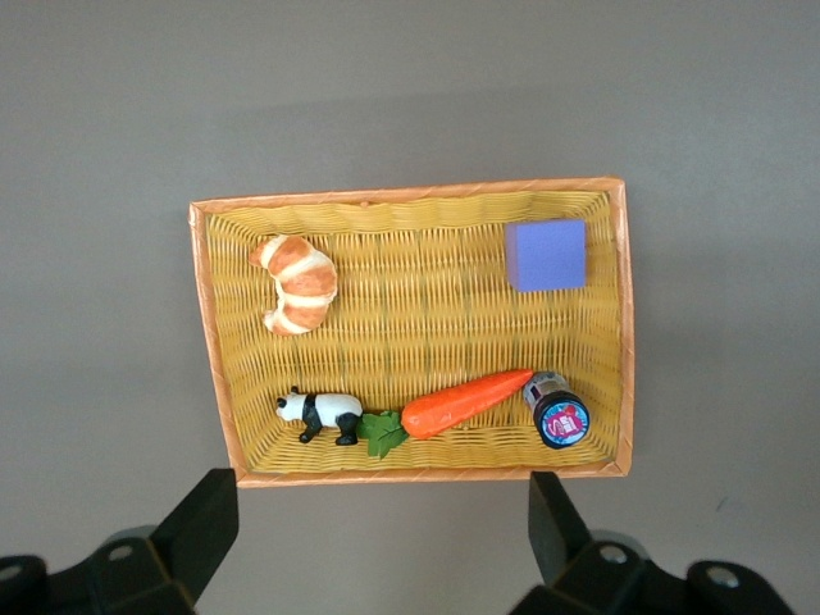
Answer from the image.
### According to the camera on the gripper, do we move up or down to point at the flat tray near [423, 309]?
up

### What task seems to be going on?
Picking or placing items in a basket

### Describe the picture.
A robot gripper is over a rectangular wicker basket on a grey surface, holding a croissant, a blue-purple block, a toy panda, a carrot and a small jar with a dark lid.

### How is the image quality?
The image is evenly lit and reasonably sharp, with soft shadows.

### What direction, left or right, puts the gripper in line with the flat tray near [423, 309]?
right

